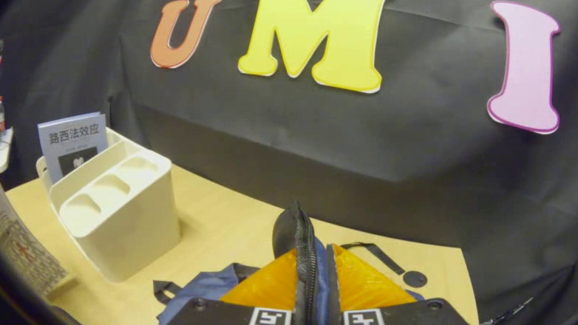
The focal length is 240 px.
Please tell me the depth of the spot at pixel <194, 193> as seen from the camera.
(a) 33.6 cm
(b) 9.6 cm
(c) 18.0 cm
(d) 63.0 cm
d
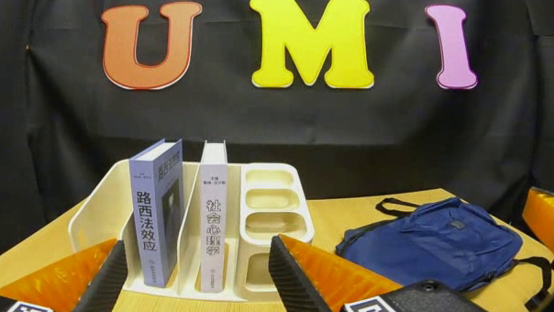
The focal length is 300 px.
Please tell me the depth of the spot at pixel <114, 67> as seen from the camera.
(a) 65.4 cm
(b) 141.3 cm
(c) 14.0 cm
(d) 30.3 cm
a
